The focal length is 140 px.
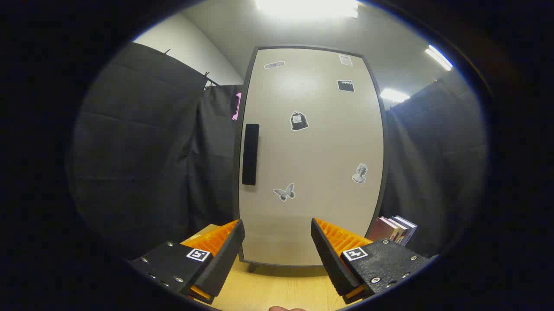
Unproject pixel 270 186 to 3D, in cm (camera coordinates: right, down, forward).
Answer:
(-2.4, 6.2, 29.9)

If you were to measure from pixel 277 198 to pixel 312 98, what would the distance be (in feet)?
0.888

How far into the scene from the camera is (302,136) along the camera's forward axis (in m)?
0.293

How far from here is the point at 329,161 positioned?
0.289m

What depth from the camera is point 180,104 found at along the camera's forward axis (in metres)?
0.806

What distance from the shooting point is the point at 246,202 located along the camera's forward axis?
30.3 cm

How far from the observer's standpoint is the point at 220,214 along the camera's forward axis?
3.004ft

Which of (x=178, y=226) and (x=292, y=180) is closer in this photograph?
(x=292, y=180)

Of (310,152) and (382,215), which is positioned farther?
(382,215)

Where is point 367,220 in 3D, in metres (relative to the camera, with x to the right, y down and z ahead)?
(0.216, 0.172, 0.281)

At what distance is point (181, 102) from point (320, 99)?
1.073 meters

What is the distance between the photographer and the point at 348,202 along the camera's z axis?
286 mm

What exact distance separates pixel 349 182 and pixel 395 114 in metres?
1.149

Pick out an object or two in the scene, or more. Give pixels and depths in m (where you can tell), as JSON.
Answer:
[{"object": "light wooden tabletop", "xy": [277, 289]}, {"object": "butterfly", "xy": [284, 193], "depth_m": 0.297}, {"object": "small bust", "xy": [360, 173], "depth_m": 0.283}, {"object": "long dark handle", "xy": [250, 154], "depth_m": 0.292}, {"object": "dark square", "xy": [346, 85], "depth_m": 0.283}, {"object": "dark cloth walls", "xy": [143, 142]}]

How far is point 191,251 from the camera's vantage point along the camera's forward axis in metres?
0.061

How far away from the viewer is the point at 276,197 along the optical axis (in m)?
0.298

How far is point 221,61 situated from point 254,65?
2056mm
